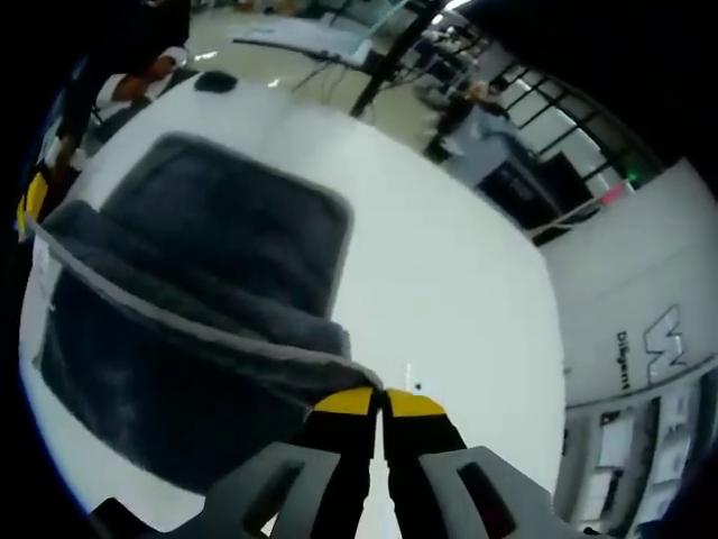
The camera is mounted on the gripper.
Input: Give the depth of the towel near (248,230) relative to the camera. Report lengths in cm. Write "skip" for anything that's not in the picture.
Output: 21.9 centimeters.
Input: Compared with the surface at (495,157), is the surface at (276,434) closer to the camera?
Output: Yes.
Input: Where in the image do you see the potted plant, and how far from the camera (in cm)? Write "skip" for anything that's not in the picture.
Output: skip
